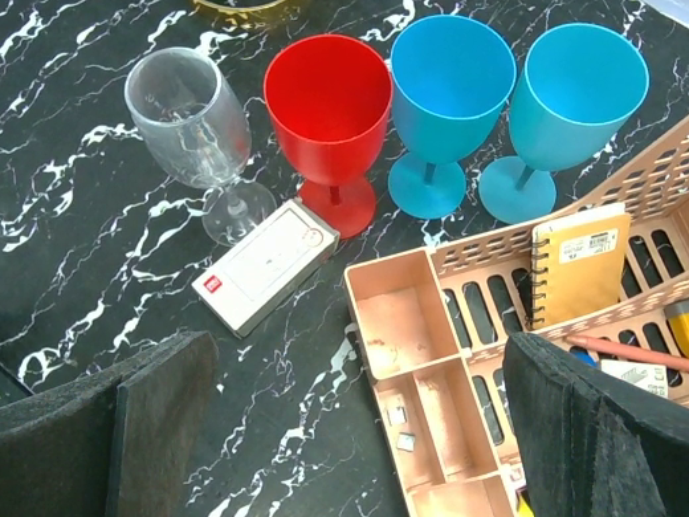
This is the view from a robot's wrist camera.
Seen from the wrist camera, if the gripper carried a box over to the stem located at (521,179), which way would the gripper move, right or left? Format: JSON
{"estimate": "right"}
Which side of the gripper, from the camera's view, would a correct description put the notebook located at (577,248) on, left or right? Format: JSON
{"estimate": "right"}
